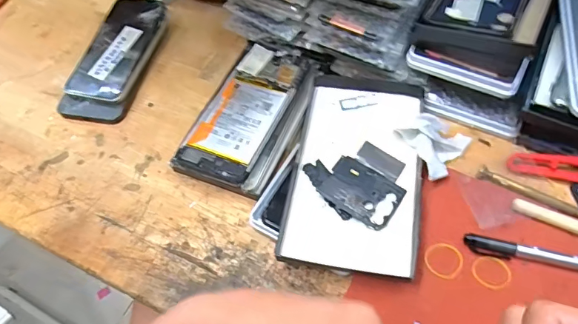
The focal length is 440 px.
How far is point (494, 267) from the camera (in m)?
0.35
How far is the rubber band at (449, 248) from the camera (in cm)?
35.6
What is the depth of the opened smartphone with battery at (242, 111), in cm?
43.7
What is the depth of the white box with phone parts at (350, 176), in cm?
40.1
